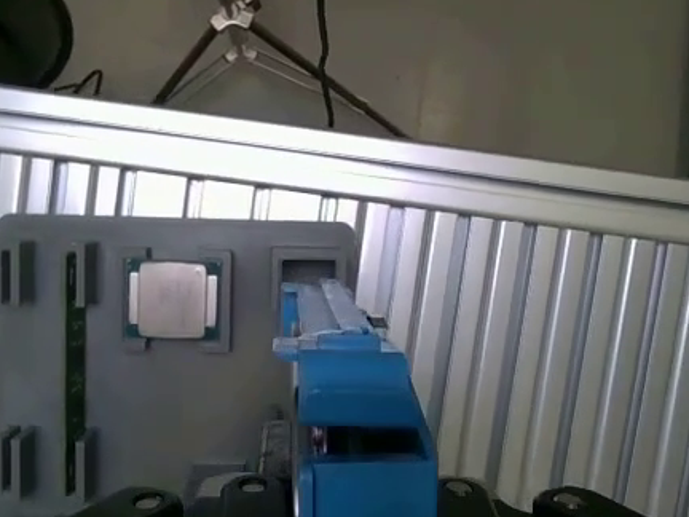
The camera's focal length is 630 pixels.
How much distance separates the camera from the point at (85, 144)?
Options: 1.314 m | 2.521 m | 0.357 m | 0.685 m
0.357 m
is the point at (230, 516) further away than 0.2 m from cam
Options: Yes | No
No
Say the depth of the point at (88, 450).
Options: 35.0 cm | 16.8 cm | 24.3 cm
35.0 cm
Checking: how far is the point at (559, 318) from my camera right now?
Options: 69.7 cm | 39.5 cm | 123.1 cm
39.5 cm
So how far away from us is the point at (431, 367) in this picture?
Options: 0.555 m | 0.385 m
0.385 m
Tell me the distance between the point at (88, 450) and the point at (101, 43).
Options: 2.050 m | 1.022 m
1.022 m
